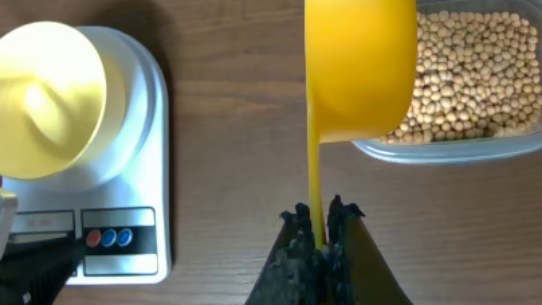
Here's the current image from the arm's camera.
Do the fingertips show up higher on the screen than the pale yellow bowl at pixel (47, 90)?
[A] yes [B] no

[B]

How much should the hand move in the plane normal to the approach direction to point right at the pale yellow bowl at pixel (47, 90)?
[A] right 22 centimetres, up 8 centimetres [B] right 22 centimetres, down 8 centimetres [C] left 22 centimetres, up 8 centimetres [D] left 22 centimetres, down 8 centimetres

[D]

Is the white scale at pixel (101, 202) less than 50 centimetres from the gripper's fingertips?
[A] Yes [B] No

[A]

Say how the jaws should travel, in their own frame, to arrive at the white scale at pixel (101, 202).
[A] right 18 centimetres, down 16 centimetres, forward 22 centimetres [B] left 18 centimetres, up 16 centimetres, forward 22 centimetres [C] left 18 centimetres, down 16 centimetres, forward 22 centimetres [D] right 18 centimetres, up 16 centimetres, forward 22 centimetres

[C]

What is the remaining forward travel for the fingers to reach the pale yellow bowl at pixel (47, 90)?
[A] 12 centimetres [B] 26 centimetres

[B]

